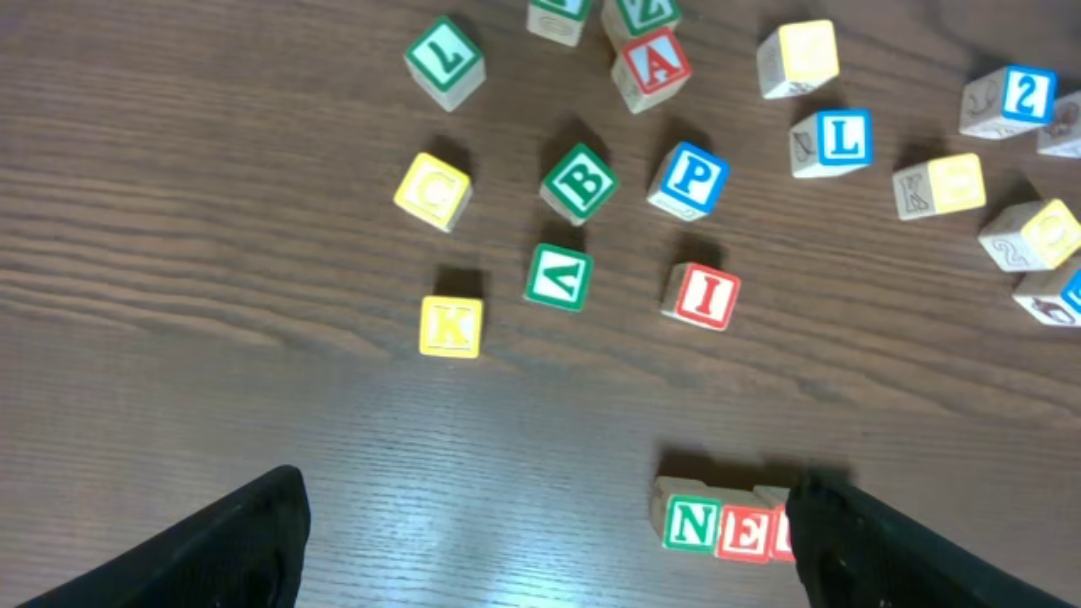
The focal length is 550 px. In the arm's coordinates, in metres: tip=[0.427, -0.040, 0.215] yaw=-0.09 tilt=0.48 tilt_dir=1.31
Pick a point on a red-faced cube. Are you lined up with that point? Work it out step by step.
Red-faced cube: pixel (703, 287)
Going straight down, the gripper lands at: (509, 367)
Gap right in the picture ≈ 0.102 m
Gap up in the picture ≈ 0.046 m
Picture right, in the arm's axes = (cos(yaw), sin(yaw)) = (cos(-0.09), sin(-0.09)) = (0.996, -0.090)
Picture up, in the arm's axes = (-sin(yaw), cos(yaw)) = (0.090, 0.996)
Move = gap right · picture right + gap up · picture up = 0.102 · (0.996, -0.090) + 0.046 · (0.090, 0.996) = (0.106, 0.037) m
Target = tip + move = (0.427, -0.040) + (0.106, 0.037) = (0.533, -0.003) m
Distance to move = √(0.106² + 0.037²) = 0.112 m
Lined up (within 0.02 m)? 0.112 ≥ 0.02, so no
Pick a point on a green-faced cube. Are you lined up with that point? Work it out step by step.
Green-faced cube: pixel (580, 184)
Going straight down, the gripper lands at: (509, 367)
Gap right in the picture ≈ 0.035 m
Gap up in the picture ≈ 0.100 m
Picture right, in the arm's axes = (cos(yaw), sin(yaw)) = (cos(-0.09), sin(-0.09)) = (0.996, -0.090)
Picture up, in the arm's axes = (-sin(yaw), cos(yaw)) = (0.090, 0.996)
Move = gap right · picture right + gap up · picture up = 0.035 · (0.996, -0.090) + 0.100 · (0.090, 0.996) = (0.044, 0.096) m
Target = tip + move = (0.427, -0.040) + (0.044, 0.096) = (0.471, 0.056) m
Distance to move = √(0.044² + 0.096²) = 0.106 m
Lined up (within 0.02 m)? 0.106 ≥ 0.02, so no
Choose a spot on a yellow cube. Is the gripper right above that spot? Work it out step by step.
Yellow cube: pixel (433, 193)
Going straight down, the gripper lands at: (509, 367)
Gap right in the picture ≈ -0.040 m
Gap up in the picture ≈ 0.093 m
Picture right, in the arm's axes = (cos(yaw), sin(yaw)) = (cos(-0.09), sin(-0.09)) = (0.996, -0.090)
Picture up, in the arm's axes = (-sin(yaw), cos(yaw)) = (0.090, 0.996)
Move = gap right · picture right + gap up · picture up = -0.040 · (0.996, -0.090) + 0.093 · (0.090, 0.996) = (-0.031, 0.096) m
Target = tip + move = (0.427, -0.040) + (-0.031, 0.096) = (0.396, 0.056) m
Distance to move = √((-0.031)² + 0.096²) = 0.101 m
Lined up (within 0.02 m)? 0.101 ≥ 0.02, so no
